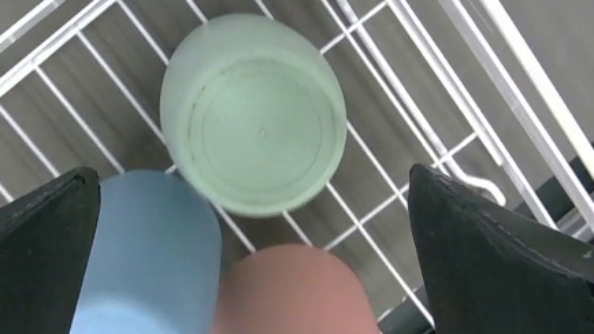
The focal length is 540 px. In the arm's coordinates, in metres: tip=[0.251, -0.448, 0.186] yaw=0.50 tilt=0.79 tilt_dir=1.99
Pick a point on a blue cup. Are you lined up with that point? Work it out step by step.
Blue cup: at (148, 296)
Spot straight below the gripper: (248, 168)
Offset right in the image ≈ -0.033 m
Offset up in the image ≈ -0.044 m
Image right, in the arm's axes = (cos(yaw), sin(yaw)) = (cos(0.50), sin(0.50)) = (0.878, 0.479)
Image up, in the arm's axes = (-sin(yaw), cos(yaw)) = (-0.479, 0.878)
Move = offset right × image right + offset up × image up = -0.033 × (0.878, 0.479) + (-0.044) × (-0.479, 0.878) = (-0.008, -0.054) m
Goal = tip + move = (0.251, -0.448) + (-0.008, -0.054) = (0.243, -0.502) m
Length of the move = √((-0.008)² + (-0.054)²) = 0.055 m
Lined up (within 0.02 m)? 0.055 ≥ 0.02, so no
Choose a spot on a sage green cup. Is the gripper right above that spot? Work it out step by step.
Sage green cup: at (251, 107)
Spot straight below the gripper: (248, 168)
Offset right in the image ≈ 0.000 m
Offset up in the image ≈ 0.019 m
Image right, in the arm's axes = (cos(yaw), sin(yaw)) = (cos(0.50), sin(0.50)) = (0.878, 0.479)
Image up, in the arm's axes = (-sin(yaw), cos(yaw)) = (-0.479, 0.878)
Move = offset right × image right + offset up × image up = 0.000 × (0.878, 0.479) + 0.019 × (-0.479, 0.878) = (-0.009, 0.017) m
Goal = tip + move = (0.251, -0.448) + (-0.009, 0.017) = (0.242, -0.431) m
Length of the move = √((-0.009)² + 0.017²) = 0.019 m
Lined up (within 0.02 m)? 0.019 < 0.02, so yes
